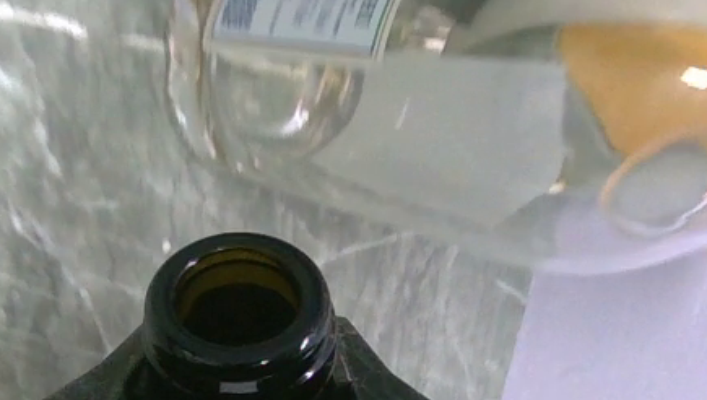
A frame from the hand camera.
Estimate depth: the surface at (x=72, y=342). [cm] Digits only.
22.7

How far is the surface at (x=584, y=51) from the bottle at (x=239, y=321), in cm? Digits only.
15.1

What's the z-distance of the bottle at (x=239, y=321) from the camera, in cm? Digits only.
12.1

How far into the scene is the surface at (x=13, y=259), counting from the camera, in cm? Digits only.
20.4

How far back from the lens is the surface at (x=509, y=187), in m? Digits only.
0.228

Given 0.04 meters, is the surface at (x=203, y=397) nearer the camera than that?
no

